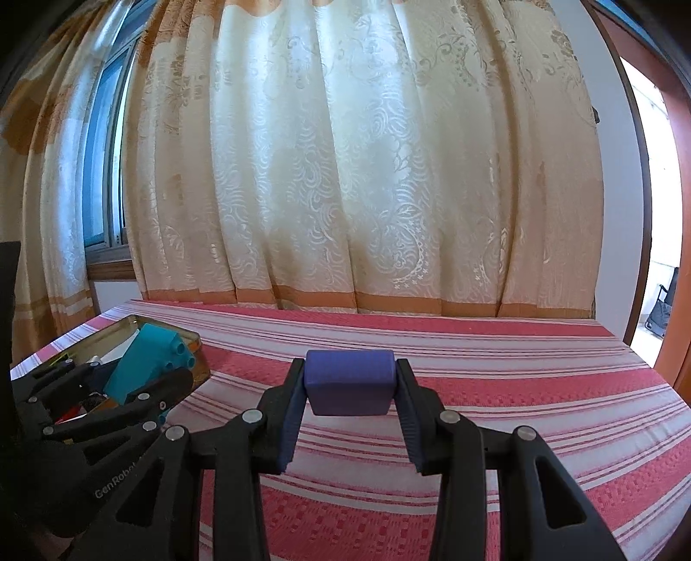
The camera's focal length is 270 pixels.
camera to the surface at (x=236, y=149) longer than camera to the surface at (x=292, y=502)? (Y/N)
Y
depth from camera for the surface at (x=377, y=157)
38.0 cm
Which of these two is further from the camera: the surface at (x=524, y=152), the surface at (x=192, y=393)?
the surface at (x=524, y=152)
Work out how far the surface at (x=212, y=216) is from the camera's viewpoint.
45.3 cm
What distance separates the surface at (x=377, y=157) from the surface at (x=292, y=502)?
44.6 cm
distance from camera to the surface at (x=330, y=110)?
36.5 cm
